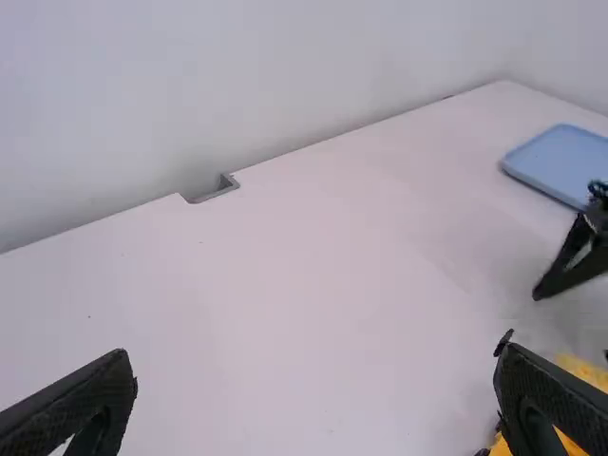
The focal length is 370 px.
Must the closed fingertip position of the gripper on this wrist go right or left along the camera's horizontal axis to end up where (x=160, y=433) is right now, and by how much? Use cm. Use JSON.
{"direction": "left", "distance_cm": 9.8}

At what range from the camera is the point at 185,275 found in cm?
33.4

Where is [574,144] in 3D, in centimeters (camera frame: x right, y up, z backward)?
(45.8, 15.2, -64.2)

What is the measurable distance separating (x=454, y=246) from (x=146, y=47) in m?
0.367

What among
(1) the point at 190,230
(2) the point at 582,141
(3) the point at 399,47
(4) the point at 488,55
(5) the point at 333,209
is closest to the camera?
(1) the point at 190,230

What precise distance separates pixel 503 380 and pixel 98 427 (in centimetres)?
9.6

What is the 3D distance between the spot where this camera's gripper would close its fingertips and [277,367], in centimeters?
19.9

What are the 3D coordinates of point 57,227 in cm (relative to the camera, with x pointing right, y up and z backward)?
(-25.9, 0.4, -37.4)

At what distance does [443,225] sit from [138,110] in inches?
13.81

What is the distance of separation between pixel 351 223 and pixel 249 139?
0.179 meters

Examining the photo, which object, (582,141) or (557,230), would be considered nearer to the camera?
(557,230)

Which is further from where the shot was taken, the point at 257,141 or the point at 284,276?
the point at 257,141

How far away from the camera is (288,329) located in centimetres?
30.5

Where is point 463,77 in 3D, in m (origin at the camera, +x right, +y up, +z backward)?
(0.312, 0.319, -0.761)

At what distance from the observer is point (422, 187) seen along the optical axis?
19.20 inches

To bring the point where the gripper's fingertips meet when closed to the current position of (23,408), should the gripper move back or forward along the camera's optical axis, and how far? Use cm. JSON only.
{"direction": "back", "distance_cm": 3.0}

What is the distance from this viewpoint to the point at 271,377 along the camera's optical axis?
27.2cm

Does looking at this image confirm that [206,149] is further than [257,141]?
No

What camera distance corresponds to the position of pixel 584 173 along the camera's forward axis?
0.566 metres

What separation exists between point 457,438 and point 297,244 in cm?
21.5

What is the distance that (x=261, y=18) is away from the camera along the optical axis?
398 millimetres

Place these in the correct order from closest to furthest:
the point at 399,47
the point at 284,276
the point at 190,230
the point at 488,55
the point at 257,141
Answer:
1. the point at 284,276
2. the point at 190,230
3. the point at 257,141
4. the point at 399,47
5. the point at 488,55

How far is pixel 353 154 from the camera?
53.1 centimetres

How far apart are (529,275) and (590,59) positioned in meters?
0.646

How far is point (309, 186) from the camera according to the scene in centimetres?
45.9

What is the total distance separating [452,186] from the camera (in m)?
0.498

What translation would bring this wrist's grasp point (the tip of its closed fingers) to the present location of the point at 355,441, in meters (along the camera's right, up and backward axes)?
(0.029, -0.106, -0.152)
